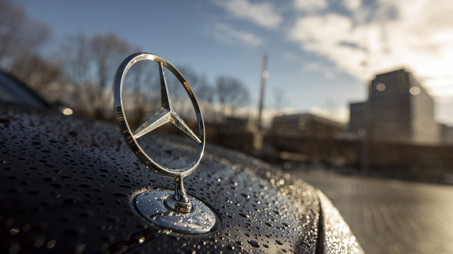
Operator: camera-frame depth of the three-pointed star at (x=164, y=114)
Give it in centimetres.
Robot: 11.4 centimetres
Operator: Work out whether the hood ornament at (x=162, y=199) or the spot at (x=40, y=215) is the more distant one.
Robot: the hood ornament at (x=162, y=199)
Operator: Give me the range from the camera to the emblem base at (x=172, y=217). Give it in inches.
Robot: 4.0 inches
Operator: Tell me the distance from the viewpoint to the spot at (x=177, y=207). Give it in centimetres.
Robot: 10.6 centimetres
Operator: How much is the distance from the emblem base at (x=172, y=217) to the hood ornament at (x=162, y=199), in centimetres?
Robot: 1.1 centimetres
